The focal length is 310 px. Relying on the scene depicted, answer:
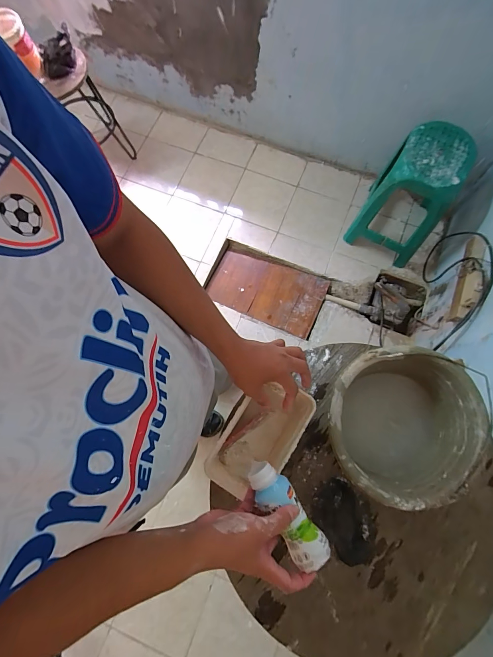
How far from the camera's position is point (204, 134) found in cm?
177.6

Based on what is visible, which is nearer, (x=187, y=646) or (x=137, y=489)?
(x=137, y=489)

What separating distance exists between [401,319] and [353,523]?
108.6 cm

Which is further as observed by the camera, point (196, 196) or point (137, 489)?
point (196, 196)

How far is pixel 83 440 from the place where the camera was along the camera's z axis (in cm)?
23.3

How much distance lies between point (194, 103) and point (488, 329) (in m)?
1.825

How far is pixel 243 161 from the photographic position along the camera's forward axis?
5.719 ft

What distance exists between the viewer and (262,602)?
1.906 ft

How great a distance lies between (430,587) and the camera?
59.0 cm

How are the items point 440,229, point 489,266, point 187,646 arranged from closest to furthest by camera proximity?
point 489,266
point 187,646
point 440,229

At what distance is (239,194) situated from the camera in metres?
1.713

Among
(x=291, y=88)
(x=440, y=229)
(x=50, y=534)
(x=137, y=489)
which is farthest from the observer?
(x=440, y=229)

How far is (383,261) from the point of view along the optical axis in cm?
155.1

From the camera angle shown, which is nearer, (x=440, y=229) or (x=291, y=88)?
(x=291, y=88)

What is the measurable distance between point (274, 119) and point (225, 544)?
1.816 metres

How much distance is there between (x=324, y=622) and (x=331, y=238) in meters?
1.454

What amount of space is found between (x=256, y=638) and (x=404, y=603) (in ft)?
3.191

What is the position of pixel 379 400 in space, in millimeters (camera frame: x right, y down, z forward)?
(259, 140, 604)

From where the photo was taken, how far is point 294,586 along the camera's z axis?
38.7 centimetres

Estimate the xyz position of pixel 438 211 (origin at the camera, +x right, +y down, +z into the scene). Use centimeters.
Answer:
(76.5, -46.9, 124.3)

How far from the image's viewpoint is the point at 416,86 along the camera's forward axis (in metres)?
1.299

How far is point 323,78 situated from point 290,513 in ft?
5.401

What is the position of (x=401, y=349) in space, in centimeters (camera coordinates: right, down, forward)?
(26.7, 3.5, 53.8)
